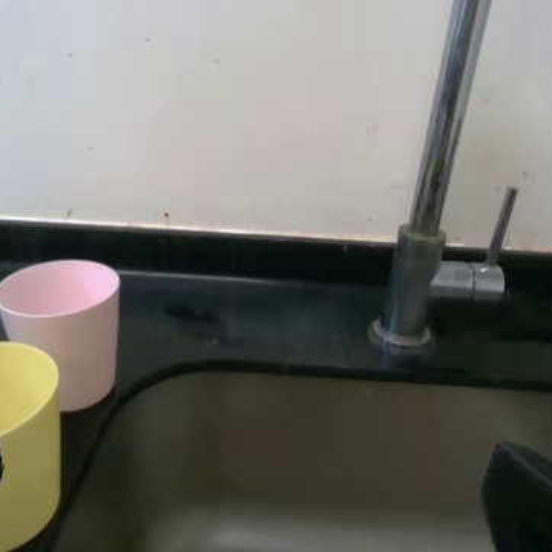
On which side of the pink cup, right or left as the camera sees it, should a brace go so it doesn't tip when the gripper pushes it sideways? left
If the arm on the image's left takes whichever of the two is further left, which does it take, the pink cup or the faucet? the pink cup
